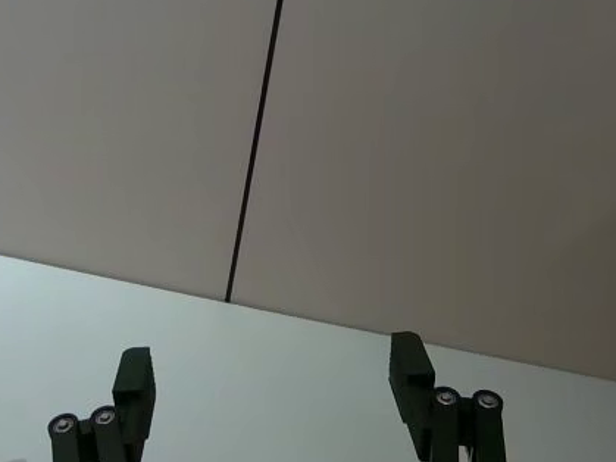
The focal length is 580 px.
Compute the depth of the spot at <231, 0> in camera coordinates. In centimeters, please. Number only.
38.9
Compute the depth of the spot at <600, 137> in camera coordinates. In centimeters, please. Number only.
42.7
How much is the distance from the spot at <188, 375> to the spot at <600, 137>, in centimeters? Number only.
34.8
Quick one: depth of the spot at <5, 306>, in centimeters? Number only.
45.1
